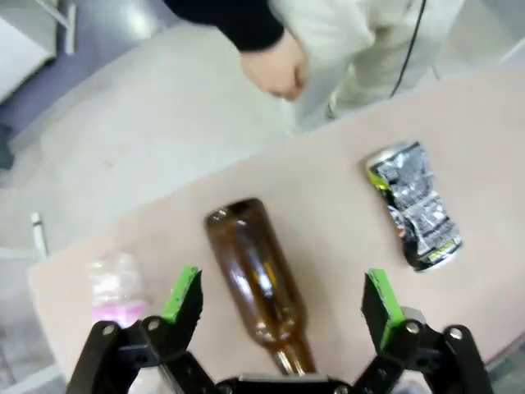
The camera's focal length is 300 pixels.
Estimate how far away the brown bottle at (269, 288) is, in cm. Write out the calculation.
Real size ≈ 4.9 cm
Opposite edges: (236, 302), (292, 280)
Size in the image = √((292 − 236)² + (302 − 280)²) = 60 px
Depth = focal length × real size ÷ size in the image = 300 × 4.9 ÷ 60 = 24.5 cm
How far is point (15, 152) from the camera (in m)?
1.441
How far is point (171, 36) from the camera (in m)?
1.357
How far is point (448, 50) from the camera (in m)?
1.065
